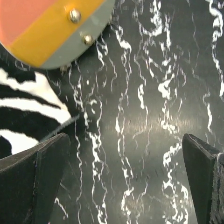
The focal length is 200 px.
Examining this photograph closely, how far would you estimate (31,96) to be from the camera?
0.32m

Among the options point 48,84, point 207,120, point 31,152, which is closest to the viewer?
point 31,152

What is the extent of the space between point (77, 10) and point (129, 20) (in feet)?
0.54

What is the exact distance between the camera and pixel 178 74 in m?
0.43

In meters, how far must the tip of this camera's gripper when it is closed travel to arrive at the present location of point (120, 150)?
0.29

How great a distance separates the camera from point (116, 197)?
1.373ft

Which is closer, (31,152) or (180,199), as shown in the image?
(31,152)

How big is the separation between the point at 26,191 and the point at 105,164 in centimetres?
34.7

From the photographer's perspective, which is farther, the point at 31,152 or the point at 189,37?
the point at 189,37

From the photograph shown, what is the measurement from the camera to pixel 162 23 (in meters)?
0.46

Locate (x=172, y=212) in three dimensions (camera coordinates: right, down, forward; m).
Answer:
(0.123, 0.203, 0.393)

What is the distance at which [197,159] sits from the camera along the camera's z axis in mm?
109

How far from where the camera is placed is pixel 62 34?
373 mm

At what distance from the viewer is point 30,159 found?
3.92 inches

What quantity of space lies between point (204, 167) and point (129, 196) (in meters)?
0.35

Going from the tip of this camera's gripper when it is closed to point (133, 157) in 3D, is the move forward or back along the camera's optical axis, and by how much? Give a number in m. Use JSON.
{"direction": "forward", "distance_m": 0.276}

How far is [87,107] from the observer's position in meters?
0.46

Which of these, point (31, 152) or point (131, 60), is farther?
point (131, 60)

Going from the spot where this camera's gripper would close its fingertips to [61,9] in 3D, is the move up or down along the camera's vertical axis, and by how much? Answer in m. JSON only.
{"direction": "up", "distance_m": 0.181}

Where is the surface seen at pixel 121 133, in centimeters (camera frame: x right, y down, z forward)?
(2.2, 4.6, 43.8)

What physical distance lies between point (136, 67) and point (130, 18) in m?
0.12

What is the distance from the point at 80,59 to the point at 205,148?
1.381 ft

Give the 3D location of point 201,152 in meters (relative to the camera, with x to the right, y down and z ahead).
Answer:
(0.047, 0.021, 0.102)

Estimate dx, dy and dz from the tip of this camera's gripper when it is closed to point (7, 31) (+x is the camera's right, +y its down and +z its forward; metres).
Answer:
(-0.154, -0.132, 0.149)

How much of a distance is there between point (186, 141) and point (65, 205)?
1.248ft

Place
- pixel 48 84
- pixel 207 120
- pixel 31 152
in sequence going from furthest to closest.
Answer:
pixel 207 120 → pixel 48 84 → pixel 31 152

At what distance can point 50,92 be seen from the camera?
1.136 feet
